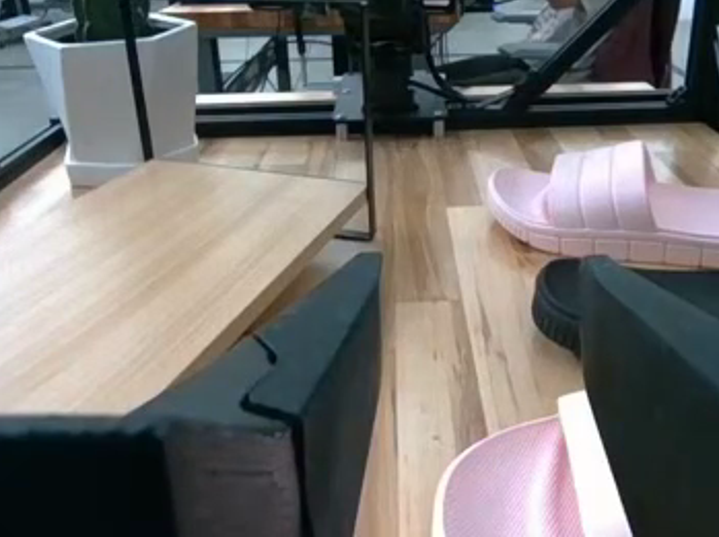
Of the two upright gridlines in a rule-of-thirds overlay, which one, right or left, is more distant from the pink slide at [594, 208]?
Left.

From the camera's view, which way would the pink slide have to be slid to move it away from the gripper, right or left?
Right.

